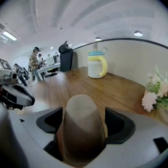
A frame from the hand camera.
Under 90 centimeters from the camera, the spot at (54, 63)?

no

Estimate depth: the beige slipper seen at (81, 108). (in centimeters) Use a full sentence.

The z-distance from the camera to the beige slipper seen at (81, 108) is 8.6 centimeters.

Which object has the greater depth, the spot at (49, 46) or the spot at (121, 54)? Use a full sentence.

Of the spot at (49, 46) and the spot at (121, 54), the one farther from the camera is the spot at (49, 46).

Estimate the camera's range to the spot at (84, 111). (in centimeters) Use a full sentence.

The spot at (84, 111) appears at a camera distance of 7.9 centimeters.

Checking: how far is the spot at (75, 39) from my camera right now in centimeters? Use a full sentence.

The estimated depth of the spot at (75, 39) from the camera is 321.8 centimeters.

